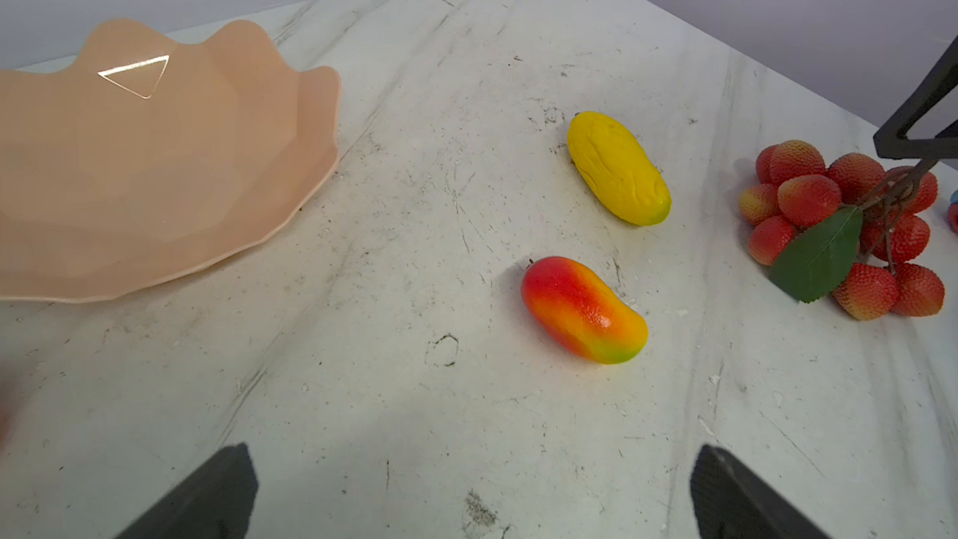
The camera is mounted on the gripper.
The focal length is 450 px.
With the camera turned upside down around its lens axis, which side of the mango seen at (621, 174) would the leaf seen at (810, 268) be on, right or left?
Left.
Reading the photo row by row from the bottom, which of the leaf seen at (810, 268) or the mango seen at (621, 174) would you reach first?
The leaf.
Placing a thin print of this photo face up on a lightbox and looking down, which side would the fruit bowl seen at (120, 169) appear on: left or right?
Left.
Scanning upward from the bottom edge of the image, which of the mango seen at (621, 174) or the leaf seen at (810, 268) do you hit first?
The leaf.
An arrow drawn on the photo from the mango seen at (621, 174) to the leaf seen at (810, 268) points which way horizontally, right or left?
Right.
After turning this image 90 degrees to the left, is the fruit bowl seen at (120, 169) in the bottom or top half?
Bottom.
